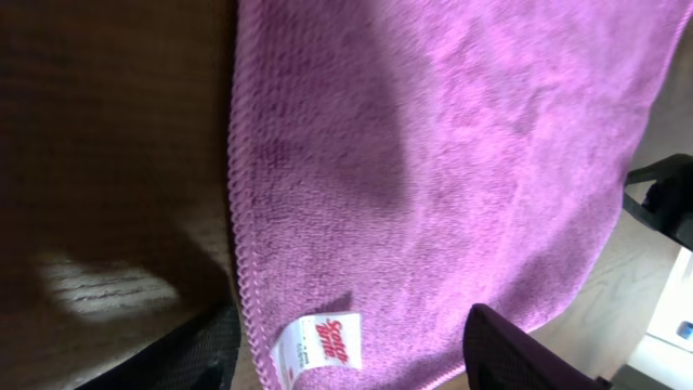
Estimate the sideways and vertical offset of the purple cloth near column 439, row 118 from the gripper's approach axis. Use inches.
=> Move the gripper 1.3 inches right and 1.7 inches up.
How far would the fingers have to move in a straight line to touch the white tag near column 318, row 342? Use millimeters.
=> 26 millimeters from the fingertips.
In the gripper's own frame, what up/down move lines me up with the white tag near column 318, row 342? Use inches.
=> The TCP, moving up or down in gripper coordinates to center on the white tag near column 318, row 342, needs to go 0.8 inches down.
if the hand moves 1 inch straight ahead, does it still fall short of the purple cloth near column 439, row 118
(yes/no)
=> yes
